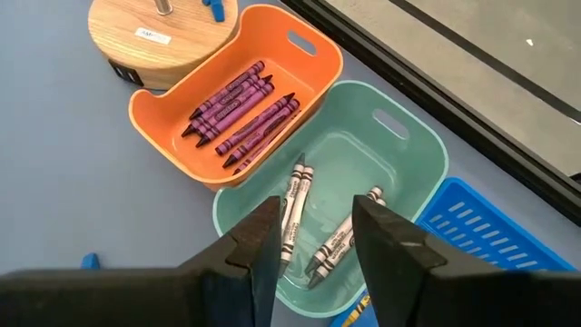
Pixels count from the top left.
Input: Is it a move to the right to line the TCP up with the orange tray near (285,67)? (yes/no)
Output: no
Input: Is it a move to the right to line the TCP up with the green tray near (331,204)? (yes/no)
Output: yes
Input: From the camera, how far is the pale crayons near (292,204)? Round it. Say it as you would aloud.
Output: twenty-four centimetres
